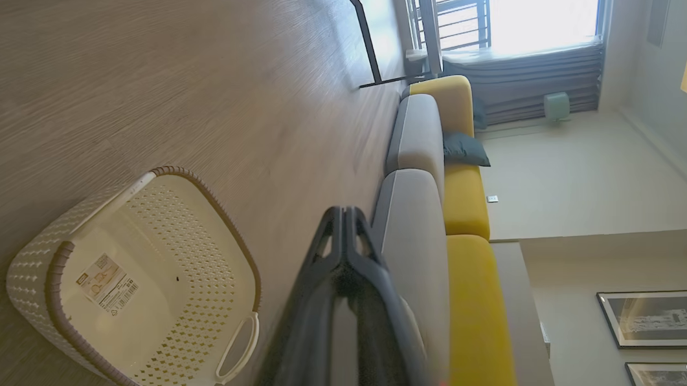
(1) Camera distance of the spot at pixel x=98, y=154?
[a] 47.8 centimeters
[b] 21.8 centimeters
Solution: [a] 47.8 centimeters
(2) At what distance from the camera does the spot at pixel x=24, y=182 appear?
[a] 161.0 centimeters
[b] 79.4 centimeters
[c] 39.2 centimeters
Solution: [c] 39.2 centimeters
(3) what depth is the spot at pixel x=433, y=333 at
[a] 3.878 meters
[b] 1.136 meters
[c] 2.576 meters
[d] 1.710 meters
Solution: [b] 1.136 meters
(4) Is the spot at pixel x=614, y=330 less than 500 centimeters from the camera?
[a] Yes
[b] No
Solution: [a] Yes
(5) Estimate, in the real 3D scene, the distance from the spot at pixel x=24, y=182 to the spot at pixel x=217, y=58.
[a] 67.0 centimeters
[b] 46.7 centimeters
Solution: [b] 46.7 centimeters
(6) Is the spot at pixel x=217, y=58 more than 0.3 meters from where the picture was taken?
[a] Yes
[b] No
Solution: [a] Yes
